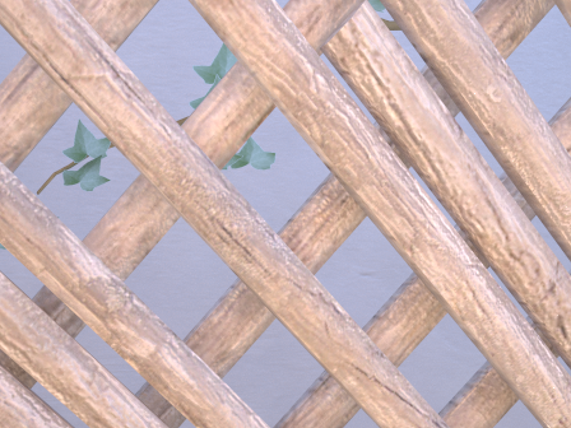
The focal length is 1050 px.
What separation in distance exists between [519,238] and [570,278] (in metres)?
0.04

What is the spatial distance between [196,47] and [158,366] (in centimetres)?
153

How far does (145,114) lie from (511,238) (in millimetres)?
214

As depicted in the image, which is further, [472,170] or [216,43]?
[216,43]

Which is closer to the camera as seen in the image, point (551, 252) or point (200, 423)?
point (200, 423)

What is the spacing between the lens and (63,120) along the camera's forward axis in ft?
6.86

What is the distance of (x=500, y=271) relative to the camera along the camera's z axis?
0.69 m

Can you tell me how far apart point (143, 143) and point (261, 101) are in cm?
10

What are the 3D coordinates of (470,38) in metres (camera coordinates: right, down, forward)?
(0.10, -0.09, 0.67)

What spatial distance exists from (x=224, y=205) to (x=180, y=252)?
1478 millimetres

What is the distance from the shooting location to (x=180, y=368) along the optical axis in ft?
2.06

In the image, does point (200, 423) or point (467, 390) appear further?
point (467, 390)

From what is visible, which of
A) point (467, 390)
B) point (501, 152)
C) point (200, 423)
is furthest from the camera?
point (467, 390)

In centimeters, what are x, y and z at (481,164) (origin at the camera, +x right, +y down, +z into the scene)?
(11, -3, 67)

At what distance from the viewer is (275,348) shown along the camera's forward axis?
212cm

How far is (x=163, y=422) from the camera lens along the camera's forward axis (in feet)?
2.11

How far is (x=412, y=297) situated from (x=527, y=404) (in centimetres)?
10

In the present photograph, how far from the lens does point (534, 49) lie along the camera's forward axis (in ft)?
7.14

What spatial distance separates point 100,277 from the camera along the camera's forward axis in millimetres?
625

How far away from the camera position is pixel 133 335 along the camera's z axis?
2.05 ft

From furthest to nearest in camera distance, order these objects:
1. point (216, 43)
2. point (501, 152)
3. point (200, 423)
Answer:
1. point (216, 43)
2. point (501, 152)
3. point (200, 423)

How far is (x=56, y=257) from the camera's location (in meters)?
0.62

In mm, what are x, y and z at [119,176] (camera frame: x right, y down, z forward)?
(-287, -51, 2099)
